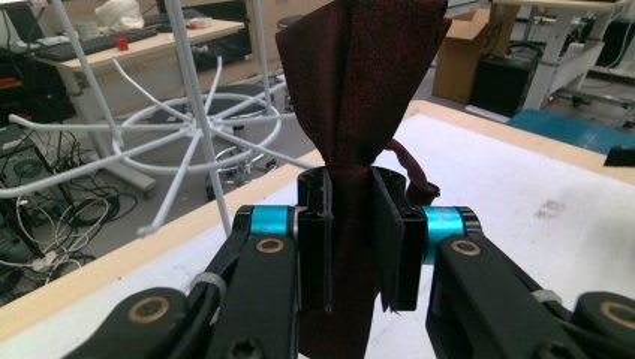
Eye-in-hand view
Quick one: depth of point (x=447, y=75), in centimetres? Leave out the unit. 222.8
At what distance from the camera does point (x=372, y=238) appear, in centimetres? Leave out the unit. 9.6
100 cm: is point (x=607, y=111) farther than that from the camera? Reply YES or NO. YES.
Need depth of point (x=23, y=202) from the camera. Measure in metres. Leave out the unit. 1.272
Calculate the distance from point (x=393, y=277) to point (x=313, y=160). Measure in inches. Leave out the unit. 19.7
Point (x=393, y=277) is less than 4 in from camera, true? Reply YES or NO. YES.
